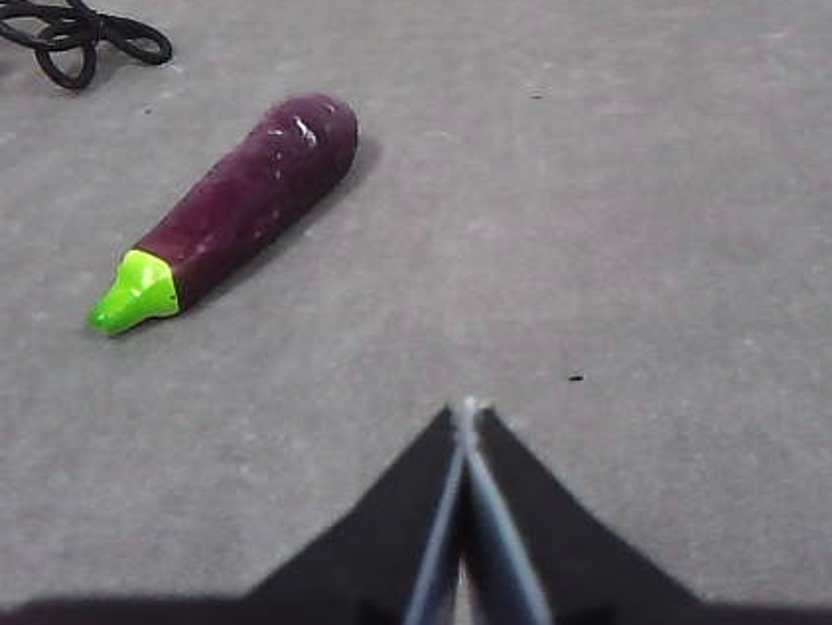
Can the hand, opened 0.02 m, get around the eggplant? Return a boolean.
Answer: False
What's the z-distance of the eggplant from the camera?
Answer: ~0.387 m.
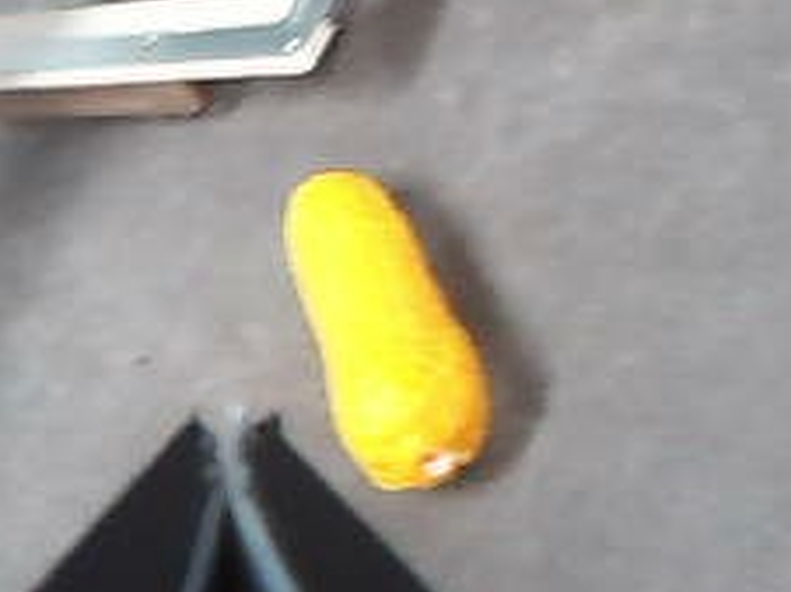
Can the hand, opened 0.02 m, get around the yellow corn cob? Return a boolean.
Answer: False
What's the z-distance of the yellow corn cob from the camera?
Answer: ~0.462 m.
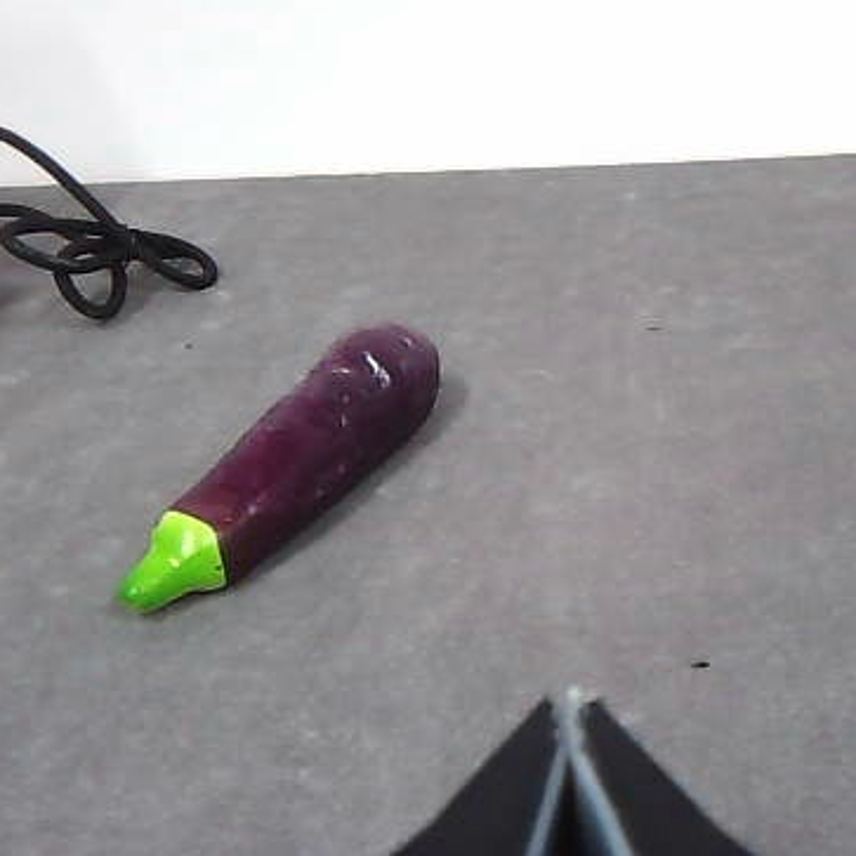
What's the z-distance of the eggplant from the camera?
Answer: ~0.387 m.
